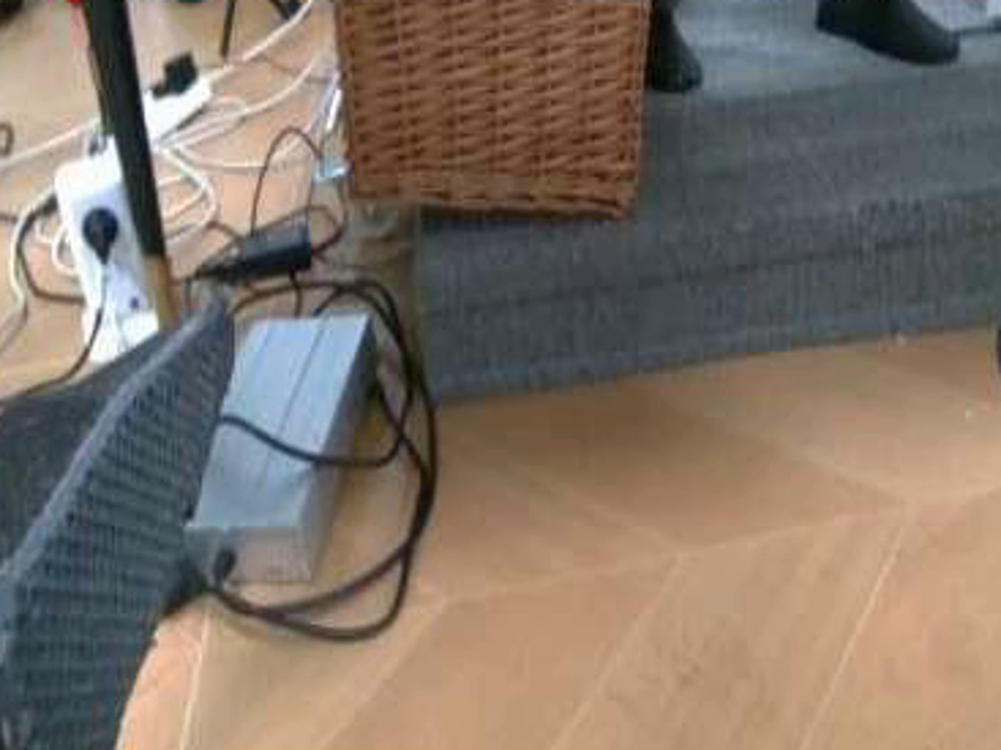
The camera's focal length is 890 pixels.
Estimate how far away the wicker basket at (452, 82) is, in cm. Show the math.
Real span ≈ 28.6 cm
Opposite edges: (341, 76), (640, 94)
Span in the image = sqrt((640 - 341)^2 + (94 - 76)^2) = 300 px
Depth = focal length * real span / span in the image = 890 * 28.6 / 300 = 84.8 cm
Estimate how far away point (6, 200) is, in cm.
137.8
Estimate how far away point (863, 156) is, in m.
0.941
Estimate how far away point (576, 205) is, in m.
0.889
